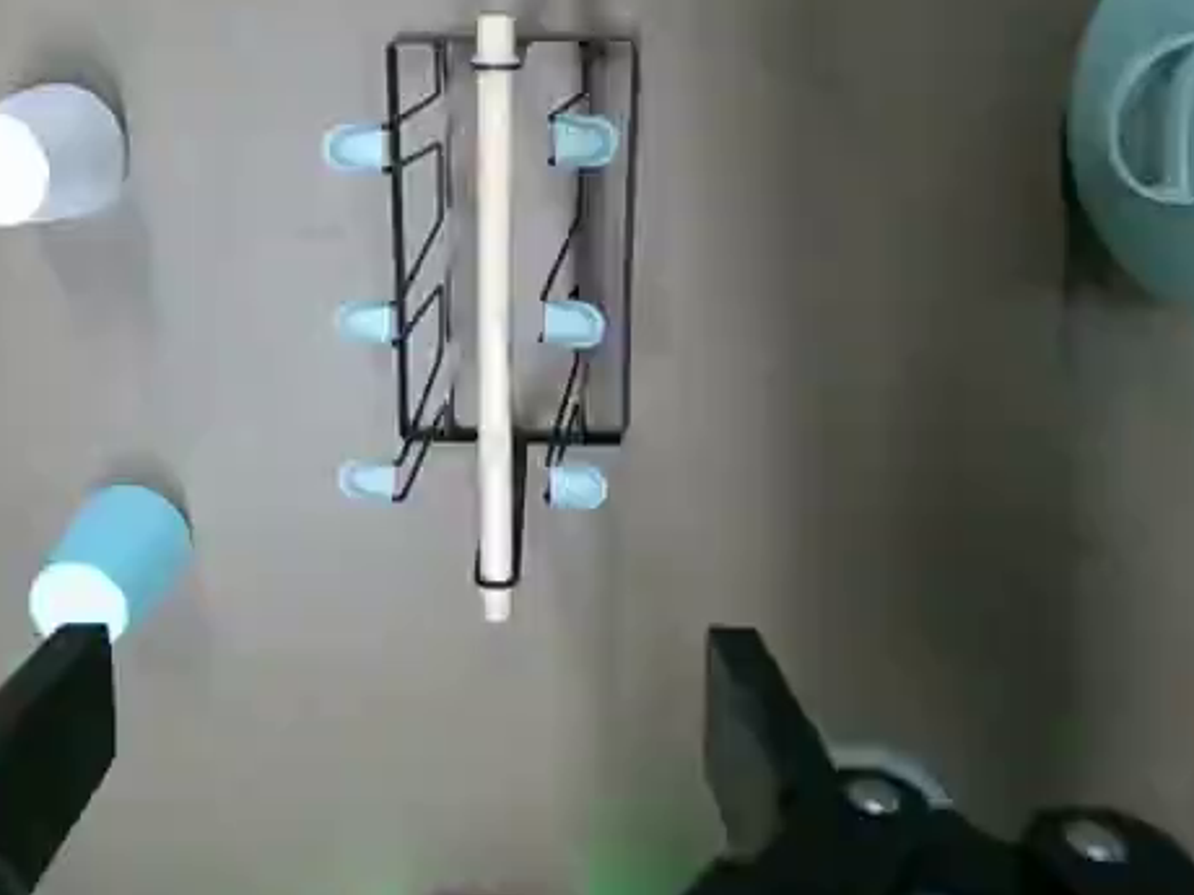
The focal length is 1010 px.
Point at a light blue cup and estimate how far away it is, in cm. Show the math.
Pixel: (120, 553)
Edges: (63, 540), (159, 601)
Apparent size = √((159 − 63)² + (601 − 540)²) = 114 px
True size ≈ 6.5 cm
Distance from the camera = focal length × true size ÷ apparent size = 1010 × 6.5 ÷ 114 = 57.6 cm
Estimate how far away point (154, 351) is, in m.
0.600
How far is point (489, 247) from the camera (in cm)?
38.8
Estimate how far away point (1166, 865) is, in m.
0.087
